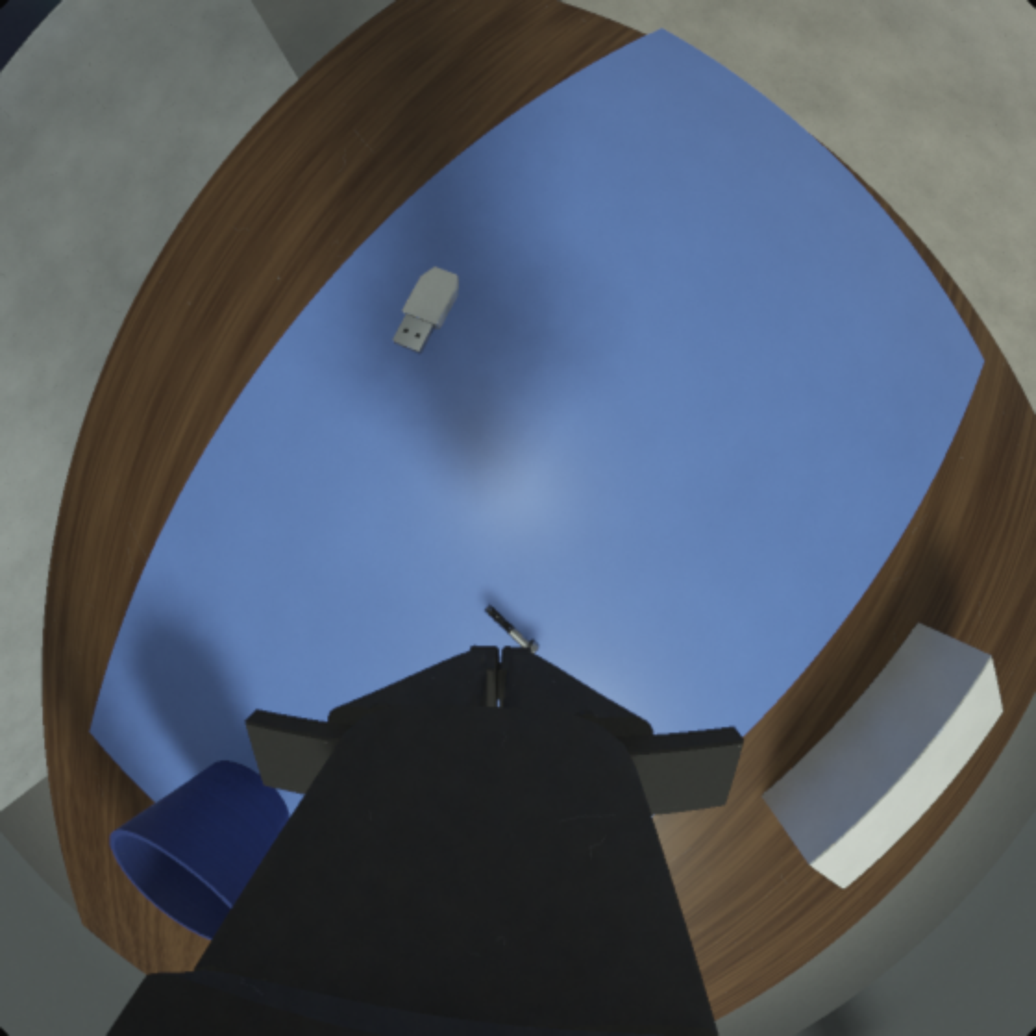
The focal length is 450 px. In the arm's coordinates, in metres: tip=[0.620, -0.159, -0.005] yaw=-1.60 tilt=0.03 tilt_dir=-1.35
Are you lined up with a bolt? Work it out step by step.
Bolt: pixel (511, 629)
Going straight down, the gripper lands at: (505, 607)
Gap right in the image ≈ 0.003 m
Gap up in the image ≈ -0.008 m
Image right, in the arm's axes = (cos(yaw), sin(yaw)) = (cos(-1.60), sin(-1.60)) = (-0.029, -1.000)
Image up, in the arm's axes = (-sin(yaw), cos(yaw)) = (1.000, -0.029)
Move = gap right × image right + gap up × image up = 0.003 × (-0.029, -1.000) + (-0.008) × (1.000, -0.029) = (-0.008, -0.003) m
Target = tip + move = (0.620, -0.159) + (-0.008, -0.003) = (0.612, -0.162) m
Length of the move = √((-0.008)² + (-0.003)²) = 0.009 m
Lined up (within 0.02 m)? 0.009 < 0.02, so yes
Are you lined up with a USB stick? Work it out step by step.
USB stick: pixel (426, 308)
Going straight down, the gripper lands at: (505, 607)
Gap right in the image ≈ -0.030 m
Gap up in the image ≈ 0.115 m
Image right, in the arm's axes = (cos(yaw), sin(yaw)) = (cos(-1.60), sin(-1.60)) = (-0.029, -1.000)
Image up, in the arm's axes = (-sin(yaw), cos(yaw)) = (1.000, -0.029)
Move = gap right × image right + gap up × image up = -0.030 × (-0.029, -1.000) + 0.115 × (1.000, -0.029) = (0.116, 0.027) m
Target = tip + move = (0.620, -0.159) + (0.116, 0.027) = (0.736, -0.132) m
Length of the move = √(0.116² + 0.027²) = 0.119 m
Lined up (within 0.02 m)? 0.119 ≥ 0.02, so no
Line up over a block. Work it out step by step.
Block: pixel (888, 755)
Going straight down, the gripper lands at: (505, 607)
Gap right in the image ≈ 0.183 m
Gap up in the image ≈ -0.073 m
Image right, in the arm's axes = (cos(yaw), sin(yaw)) = (cos(-1.60), sin(-1.60)) = (-0.029, -1.000)
Image up, in the arm's axes = (-sin(yaw), cos(yaw)) = (1.000, -0.029)
Move = gap right × image right + gap up × image up = 0.183 × (-0.029, -1.000) + (-0.073) × (1.000, -0.029) = (-0.078, -0.181) m
Target = tip + move = (0.620, -0.159) + (-0.078, -0.181) = (0.542, -0.340) m
Length of the move = √((-0.078)² + (-0.181)²) = 0.197 m
Lined up before moving (within 0.02 m)? 0.197 ≥ 0.02, so no
